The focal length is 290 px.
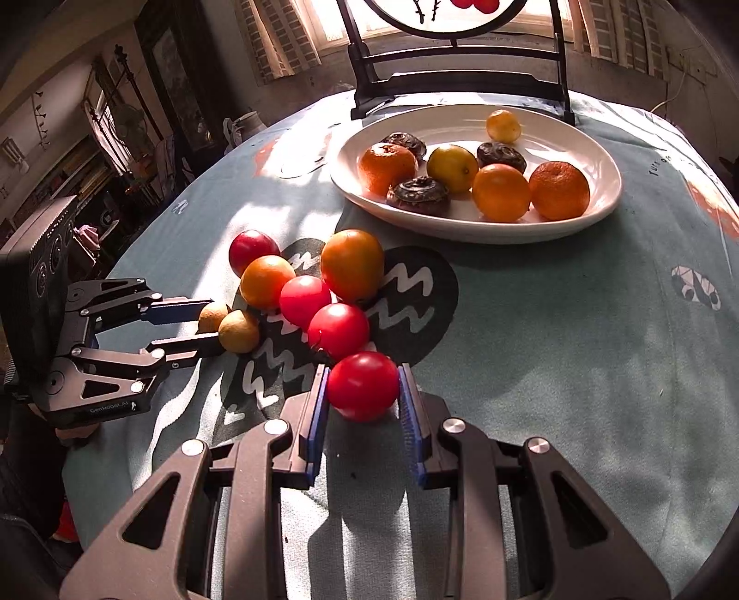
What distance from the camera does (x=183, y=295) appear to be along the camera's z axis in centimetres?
22.7

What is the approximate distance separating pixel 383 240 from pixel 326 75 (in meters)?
1.22

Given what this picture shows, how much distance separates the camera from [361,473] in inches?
4.25

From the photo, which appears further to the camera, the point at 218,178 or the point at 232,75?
the point at 232,75

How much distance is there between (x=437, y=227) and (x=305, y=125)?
0.44m

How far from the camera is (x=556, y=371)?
10.9 cm

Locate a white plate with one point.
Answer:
(600, 152)

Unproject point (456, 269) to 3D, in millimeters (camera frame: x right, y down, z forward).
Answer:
(54, -19, 163)

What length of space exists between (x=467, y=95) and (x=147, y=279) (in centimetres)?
60.1

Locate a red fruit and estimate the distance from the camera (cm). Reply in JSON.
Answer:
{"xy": [363, 383], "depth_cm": 10.6}

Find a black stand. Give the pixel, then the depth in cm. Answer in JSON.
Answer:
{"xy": [455, 83], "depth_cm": 34.6}

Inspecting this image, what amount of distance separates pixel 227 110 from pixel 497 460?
1.80 meters

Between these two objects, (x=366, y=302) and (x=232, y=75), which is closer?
(x=366, y=302)

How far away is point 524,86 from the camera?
292 millimetres

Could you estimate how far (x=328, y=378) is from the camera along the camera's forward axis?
11.2 cm

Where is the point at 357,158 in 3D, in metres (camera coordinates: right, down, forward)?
(-0.008, -0.137, 0.249)

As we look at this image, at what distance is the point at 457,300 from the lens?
0.491 ft

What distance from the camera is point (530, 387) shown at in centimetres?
11.0

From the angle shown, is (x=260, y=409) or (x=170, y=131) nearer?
(x=260, y=409)

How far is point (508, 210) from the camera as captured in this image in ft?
0.48
